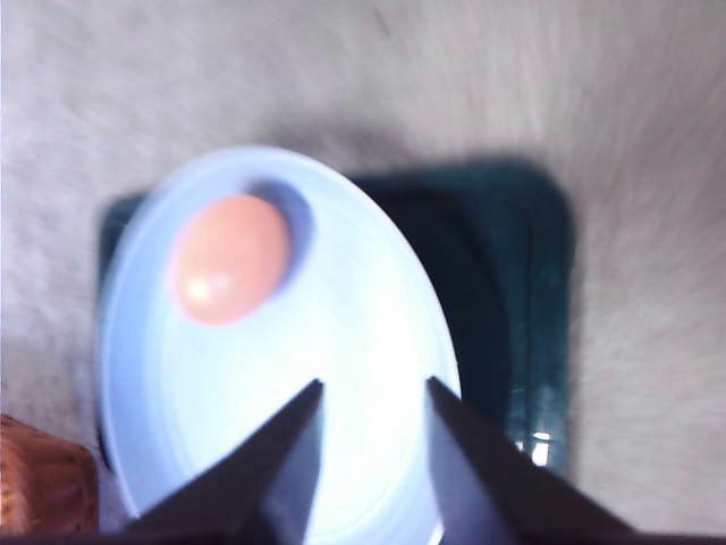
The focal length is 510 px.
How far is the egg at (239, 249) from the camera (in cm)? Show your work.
Actual size ~ 5.7 cm
Opposite edges: (176, 300), (283, 215)
Apparent size = sqrt((283 - 176)**2 + (300 - 215)**2) = 137 px
Distance from the camera = focal length * actual size / apparent size = 510 * 5.7 / 137 = 21.2 cm
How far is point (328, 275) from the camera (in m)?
0.212
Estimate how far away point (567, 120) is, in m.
0.172
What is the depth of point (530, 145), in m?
0.178
